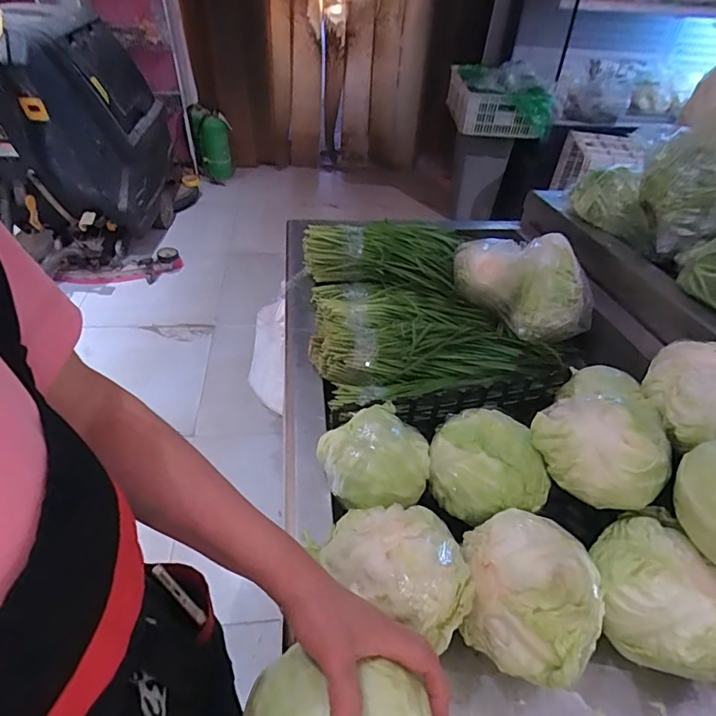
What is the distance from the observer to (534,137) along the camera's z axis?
2.023 metres

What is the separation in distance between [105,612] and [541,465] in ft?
1.612

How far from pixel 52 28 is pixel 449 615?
7.182 ft

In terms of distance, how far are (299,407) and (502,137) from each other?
188.8 centimetres

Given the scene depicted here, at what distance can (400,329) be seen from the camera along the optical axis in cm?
74.2

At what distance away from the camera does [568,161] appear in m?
2.111

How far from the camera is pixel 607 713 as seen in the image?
48.9 centimetres

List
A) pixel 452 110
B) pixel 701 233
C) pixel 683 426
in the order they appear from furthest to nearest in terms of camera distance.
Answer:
1. pixel 452 110
2. pixel 701 233
3. pixel 683 426

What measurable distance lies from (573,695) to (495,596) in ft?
0.526

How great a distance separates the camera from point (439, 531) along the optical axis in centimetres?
47.8

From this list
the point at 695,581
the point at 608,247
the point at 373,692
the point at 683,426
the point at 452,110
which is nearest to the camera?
the point at 373,692

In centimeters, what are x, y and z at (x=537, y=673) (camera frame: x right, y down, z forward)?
(16.7, 29.2, 43.8)

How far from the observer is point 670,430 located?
1.764 ft

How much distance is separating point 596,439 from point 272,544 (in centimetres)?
36.6

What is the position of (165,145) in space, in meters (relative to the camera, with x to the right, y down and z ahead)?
(-1.008, -1.112, 2.471)

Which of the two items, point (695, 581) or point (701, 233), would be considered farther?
point (701, 233)

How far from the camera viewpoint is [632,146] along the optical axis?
1949 millimetres

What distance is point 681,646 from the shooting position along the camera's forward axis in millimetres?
446

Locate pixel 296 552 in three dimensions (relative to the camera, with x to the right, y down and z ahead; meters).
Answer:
(-0.049, 0.155, 0.375)

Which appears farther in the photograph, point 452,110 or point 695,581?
point 452,110

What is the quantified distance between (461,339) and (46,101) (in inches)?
67.47

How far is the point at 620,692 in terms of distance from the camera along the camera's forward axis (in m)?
0.504

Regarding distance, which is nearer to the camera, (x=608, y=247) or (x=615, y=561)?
(x=615, y=561)
